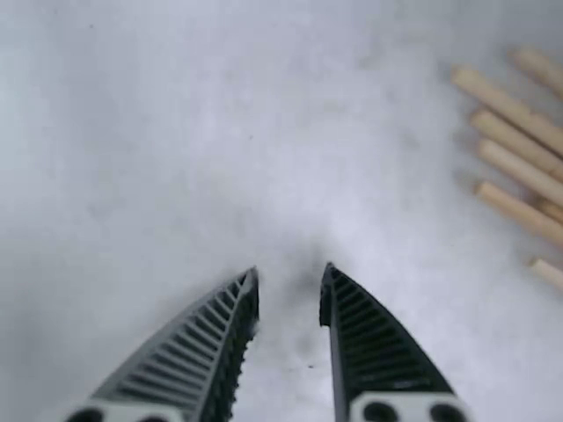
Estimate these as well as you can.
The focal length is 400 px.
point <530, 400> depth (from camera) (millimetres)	138
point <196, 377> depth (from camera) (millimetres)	90
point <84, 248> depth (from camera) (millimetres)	156
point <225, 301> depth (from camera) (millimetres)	119
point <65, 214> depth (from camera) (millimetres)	156
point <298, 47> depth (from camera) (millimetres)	137
